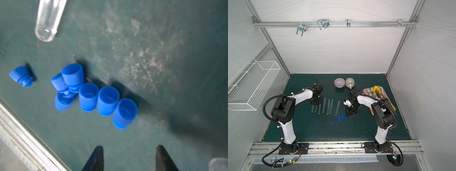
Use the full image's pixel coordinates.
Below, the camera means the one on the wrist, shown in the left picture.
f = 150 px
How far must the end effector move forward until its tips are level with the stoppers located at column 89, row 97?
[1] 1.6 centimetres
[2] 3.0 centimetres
2
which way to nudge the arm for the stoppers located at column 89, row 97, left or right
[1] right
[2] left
2
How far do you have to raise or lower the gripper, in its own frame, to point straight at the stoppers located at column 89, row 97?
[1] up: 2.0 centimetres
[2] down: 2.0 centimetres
1
